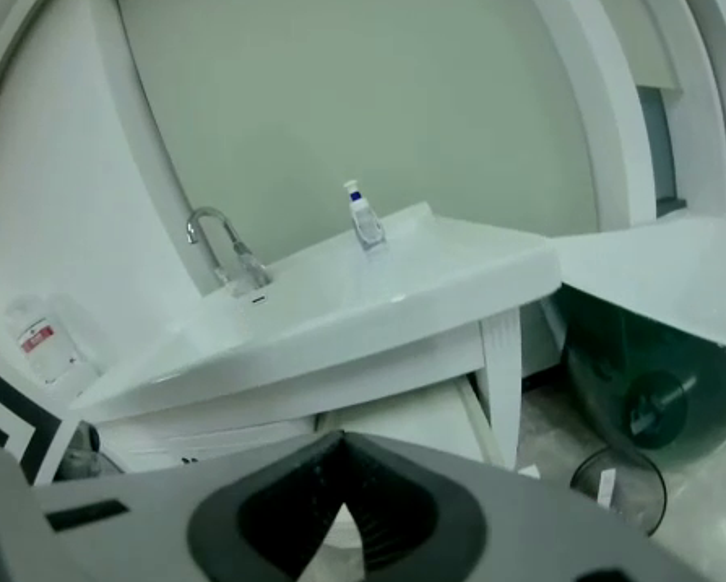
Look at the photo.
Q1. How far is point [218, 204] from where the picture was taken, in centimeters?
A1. 75.7 centimeters

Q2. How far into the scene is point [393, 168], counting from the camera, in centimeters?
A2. 73.4 centimeters

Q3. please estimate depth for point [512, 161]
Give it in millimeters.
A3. 716 millimeters

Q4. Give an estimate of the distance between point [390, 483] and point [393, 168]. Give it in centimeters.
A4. 80.8 centimeters

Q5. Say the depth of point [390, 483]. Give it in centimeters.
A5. 6.8 centimeters

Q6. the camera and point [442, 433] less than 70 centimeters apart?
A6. yes

